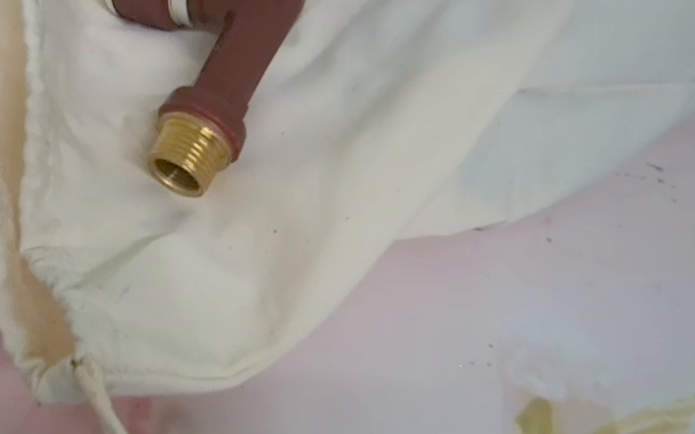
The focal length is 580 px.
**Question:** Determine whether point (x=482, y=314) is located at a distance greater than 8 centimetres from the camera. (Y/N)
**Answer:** Y

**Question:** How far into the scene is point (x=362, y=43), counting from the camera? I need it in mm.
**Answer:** 216 millimetres

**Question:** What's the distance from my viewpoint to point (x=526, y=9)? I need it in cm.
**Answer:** 20.8 centimetres

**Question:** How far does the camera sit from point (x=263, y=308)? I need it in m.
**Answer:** 0.160 metres

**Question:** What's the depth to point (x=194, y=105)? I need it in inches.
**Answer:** 6.7 inches

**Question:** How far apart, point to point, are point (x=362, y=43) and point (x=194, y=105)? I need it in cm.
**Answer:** 7.3 centimetres

